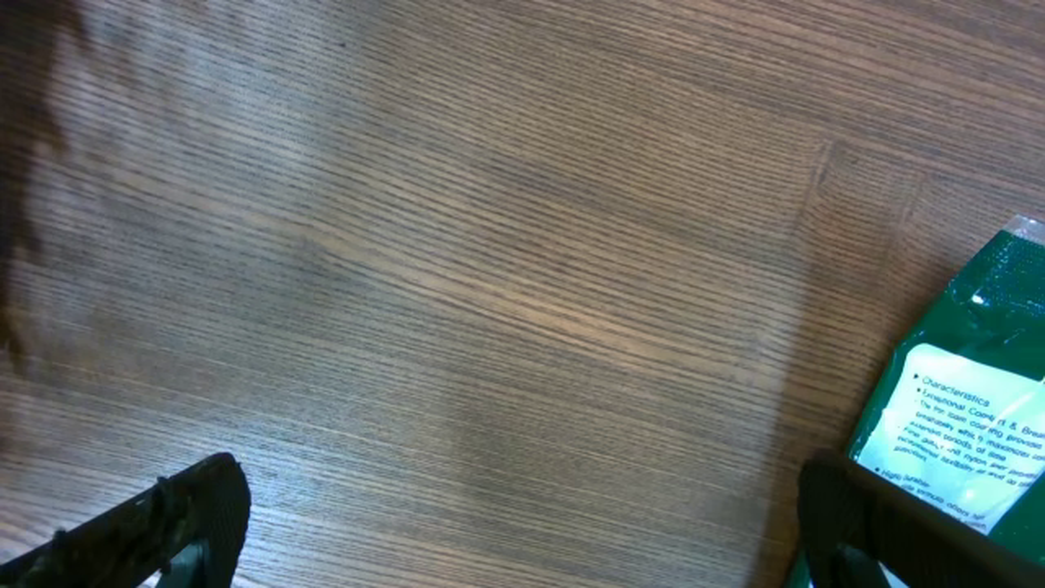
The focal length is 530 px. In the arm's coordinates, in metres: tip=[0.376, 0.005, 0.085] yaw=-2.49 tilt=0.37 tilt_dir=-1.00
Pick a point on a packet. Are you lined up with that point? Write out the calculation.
Packet: at (949, 438)
Where the gripper would land: (512, 365)
Offset right in the picture ≈ 0.157 m
Offset up in the picture ≈ -0.024 m
Picture right, in the arm's axes = (cos(yaw), sin(yaw)) = (cos(-2.49), sin(-2.49)) = (-0.795, -0.606)
Picture up, in the arm's axes = (-sin(yaw), cos(yaw)) = (0.606, -0.795)
Move = offset right × picture right + offset up × picture up = 0.157 × (-0.795, -0.606) + (-0.024) × (0.606, -0.795) = (-0.139, -0.076) m
Goal = tip + move = (0.376, 0.005) + (-0.139, -0.076) = (0.237, -0.071) m
Length of the move = √((-0.139)² + (-0.076)²) = 0.158 m
Lined up (within 0.02 m)? 0.158 ≥ 0.02, so no
